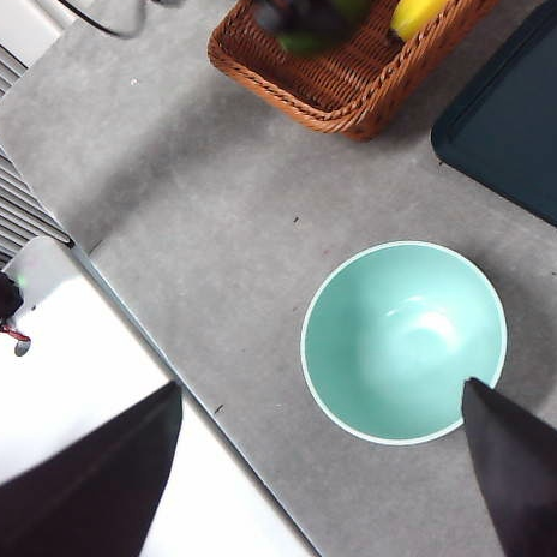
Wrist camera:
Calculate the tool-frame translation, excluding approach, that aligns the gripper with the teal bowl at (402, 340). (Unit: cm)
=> right by 5.4, down by 10.4
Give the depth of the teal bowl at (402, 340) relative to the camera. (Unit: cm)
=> 36.0
